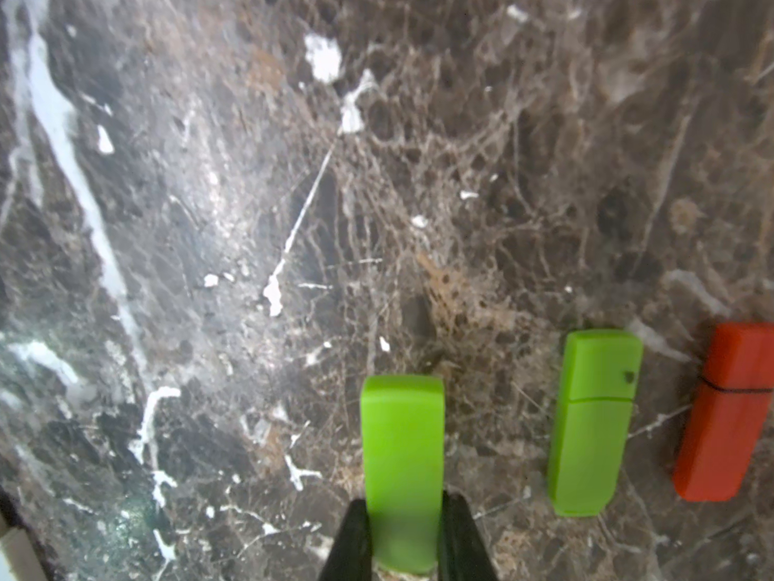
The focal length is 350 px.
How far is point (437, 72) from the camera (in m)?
0.082
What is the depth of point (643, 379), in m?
0.108
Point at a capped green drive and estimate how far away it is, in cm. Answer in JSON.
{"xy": [592, 422], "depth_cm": 10.2}
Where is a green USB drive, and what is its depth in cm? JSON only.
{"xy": [404, 438], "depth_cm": 7.6}
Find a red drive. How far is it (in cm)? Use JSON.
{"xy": [732, 410], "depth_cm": 10.2}
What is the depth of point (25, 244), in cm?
9.6
